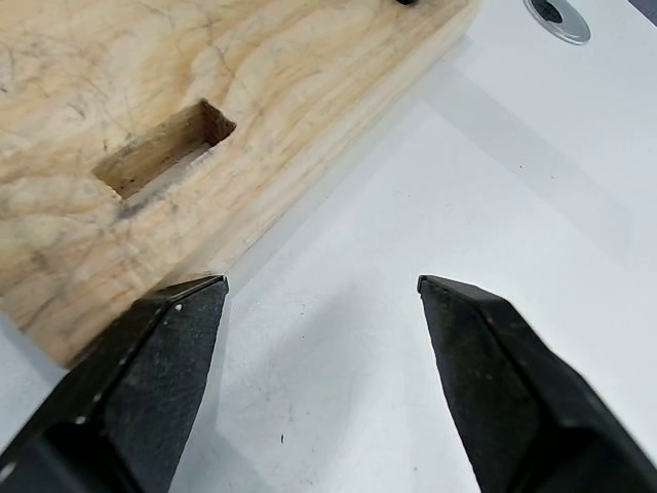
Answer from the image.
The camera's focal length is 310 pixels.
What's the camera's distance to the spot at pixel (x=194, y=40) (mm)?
104
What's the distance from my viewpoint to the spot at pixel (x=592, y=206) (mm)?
175
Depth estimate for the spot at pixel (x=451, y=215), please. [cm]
15.0
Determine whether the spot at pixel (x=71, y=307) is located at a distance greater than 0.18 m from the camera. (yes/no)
no
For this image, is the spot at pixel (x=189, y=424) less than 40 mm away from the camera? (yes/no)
no
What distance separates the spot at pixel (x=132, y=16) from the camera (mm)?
101
